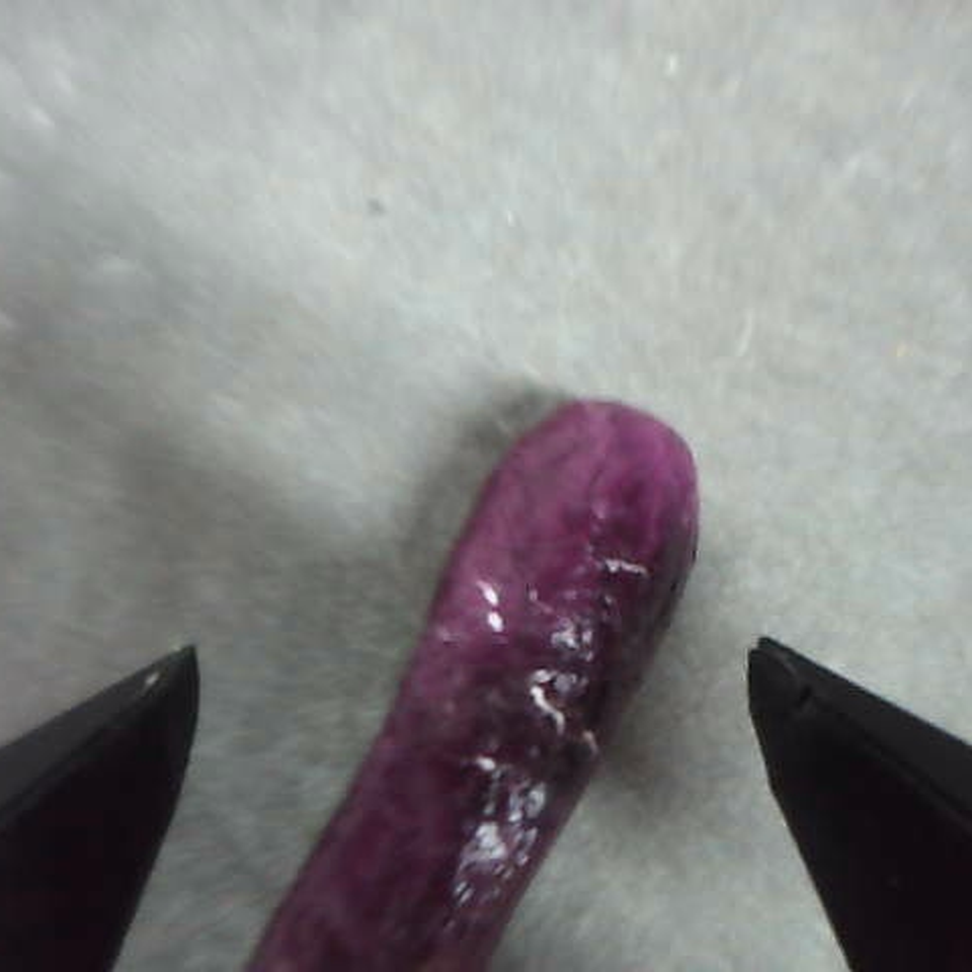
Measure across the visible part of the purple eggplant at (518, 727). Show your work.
Actual size ≈ 3.3 cm
Edges: (408, 673), (595, 765)
Size in pixels = √((595 - 408)² + (765 - 673)²) = 208 px
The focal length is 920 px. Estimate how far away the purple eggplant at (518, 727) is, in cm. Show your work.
Depth = focal length · actual size / size in pixels = 920 · 3.3 / 208 = 14.6 cm
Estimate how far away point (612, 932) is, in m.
0.17
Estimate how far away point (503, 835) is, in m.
0.14
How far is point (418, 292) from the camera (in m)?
0.20
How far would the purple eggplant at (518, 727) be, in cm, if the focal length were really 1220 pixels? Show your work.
Depth = focal length · actual size / size in pixels = 1220 · 3.3 / 208 = 19.4 cm
